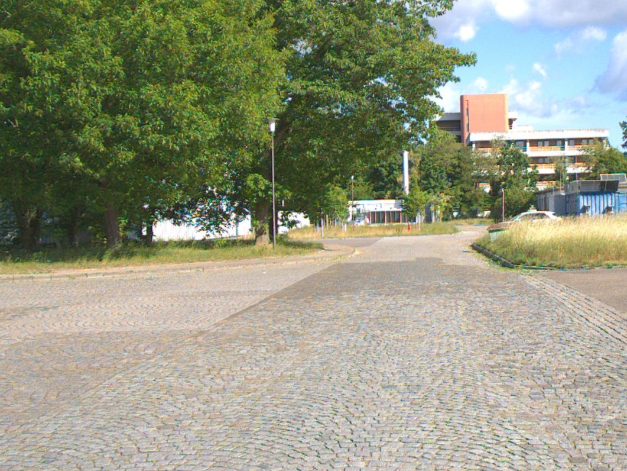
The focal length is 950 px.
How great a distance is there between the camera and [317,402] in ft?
26.5

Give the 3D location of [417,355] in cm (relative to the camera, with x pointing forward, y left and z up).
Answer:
(1073, -117, -129)

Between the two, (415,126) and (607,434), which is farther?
(415,126)

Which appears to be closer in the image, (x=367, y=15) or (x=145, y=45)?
(x=145, y=45)

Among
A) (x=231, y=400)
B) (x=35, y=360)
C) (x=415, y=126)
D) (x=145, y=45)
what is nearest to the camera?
(x=231, y=400)

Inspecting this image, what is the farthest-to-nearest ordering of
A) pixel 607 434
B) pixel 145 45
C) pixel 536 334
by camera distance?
pixel 145 45 → pixel 536 334 → pixel 607 434

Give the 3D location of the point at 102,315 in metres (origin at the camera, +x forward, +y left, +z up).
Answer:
(16.79, 3.56, -1.29)

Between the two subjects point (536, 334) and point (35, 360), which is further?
point (536, 334)

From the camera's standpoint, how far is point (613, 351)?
10.6 m

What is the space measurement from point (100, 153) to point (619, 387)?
2301 centimetres

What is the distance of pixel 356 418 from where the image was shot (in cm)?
726

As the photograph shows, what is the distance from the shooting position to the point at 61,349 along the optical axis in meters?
12.1

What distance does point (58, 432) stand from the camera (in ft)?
24.1

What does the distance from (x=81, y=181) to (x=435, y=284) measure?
1682cm

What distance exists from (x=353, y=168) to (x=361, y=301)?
3086cm

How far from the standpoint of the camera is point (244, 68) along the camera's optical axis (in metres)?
31.6

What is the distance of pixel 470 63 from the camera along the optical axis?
41.0 m

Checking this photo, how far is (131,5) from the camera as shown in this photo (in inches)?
1156

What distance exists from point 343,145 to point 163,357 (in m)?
33.3

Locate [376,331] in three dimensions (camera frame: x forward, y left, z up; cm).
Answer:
(1294, -86, -124)

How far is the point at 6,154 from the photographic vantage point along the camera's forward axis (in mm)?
31335

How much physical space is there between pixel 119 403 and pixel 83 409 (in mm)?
324

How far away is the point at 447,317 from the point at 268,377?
557cm
